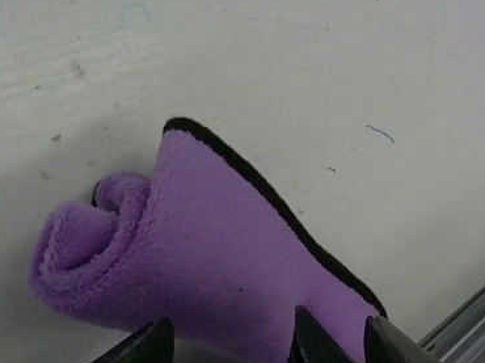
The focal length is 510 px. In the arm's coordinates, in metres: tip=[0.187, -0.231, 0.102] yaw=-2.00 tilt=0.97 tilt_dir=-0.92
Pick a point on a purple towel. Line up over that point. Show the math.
Purple towel: pixel (198, 245)
Where the gripper would land: (219, 305)
Gap right in the picture ~ -0.009 m
Gap up in the picture ~ 0.020 m
Picture right, in the arm's axes = (cos(yaw), sin(yaw)) = (cos(-2.00), sin(-2.00)) = (-0.416, -0.909)
Picture up, in the arm's axes = (-sin(yaw), cos(yaw)) = (0.909, -0.416)
Move = gap right * picture right + gap up * picture up = -0.009 * (-0.416, -0.909) + 0.020 * (0.909, -0.416) = (0.022, 0.000) m
Target = tip + move = (0.187, -0.231) + (0.022, 0.000) = (0.209, -0.231) m
Length of the move = sqrt(0.022**2 + 0.000**2) = 0.022 m
Lined up before moving (within 0.02 m)? 0.022 >= 0.02, so no
